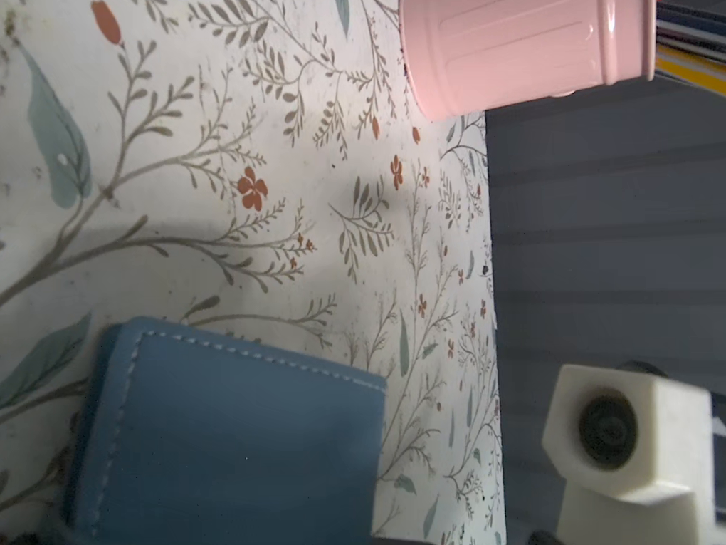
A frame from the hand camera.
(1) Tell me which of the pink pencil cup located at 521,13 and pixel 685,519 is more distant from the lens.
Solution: the pink pencil cup located at 521,13
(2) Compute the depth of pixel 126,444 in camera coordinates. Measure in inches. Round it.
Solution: 3 inches
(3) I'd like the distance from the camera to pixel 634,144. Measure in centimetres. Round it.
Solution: 47 centimetres
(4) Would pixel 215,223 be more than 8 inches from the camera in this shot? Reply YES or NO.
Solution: NO
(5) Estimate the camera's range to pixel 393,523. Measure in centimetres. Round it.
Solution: 26 centimetres
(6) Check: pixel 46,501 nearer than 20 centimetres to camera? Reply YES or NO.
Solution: YES
